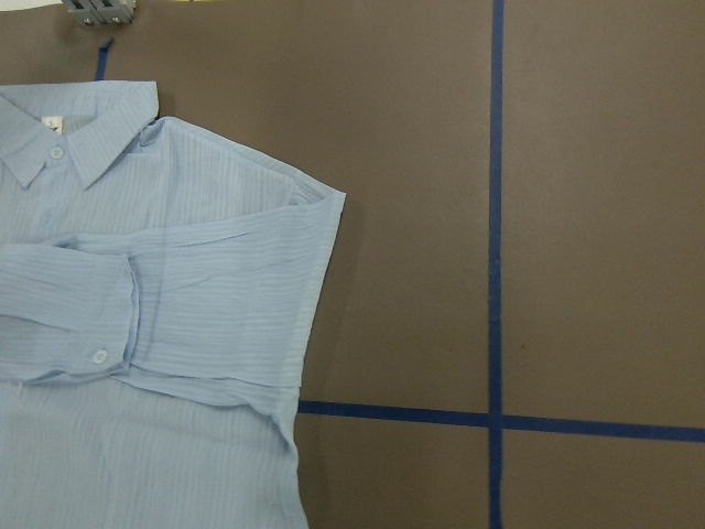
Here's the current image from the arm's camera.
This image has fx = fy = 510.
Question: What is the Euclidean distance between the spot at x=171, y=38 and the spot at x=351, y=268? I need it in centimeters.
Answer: 32 centimeters

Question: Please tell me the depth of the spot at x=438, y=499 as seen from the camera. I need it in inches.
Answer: 15 inches

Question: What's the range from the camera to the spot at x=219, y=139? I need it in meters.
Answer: 0.49 meters

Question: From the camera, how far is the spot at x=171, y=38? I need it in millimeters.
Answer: 527 millimeters

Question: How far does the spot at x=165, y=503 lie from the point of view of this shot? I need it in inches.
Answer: 16 inches

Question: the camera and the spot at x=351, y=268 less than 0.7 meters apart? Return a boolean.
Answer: true

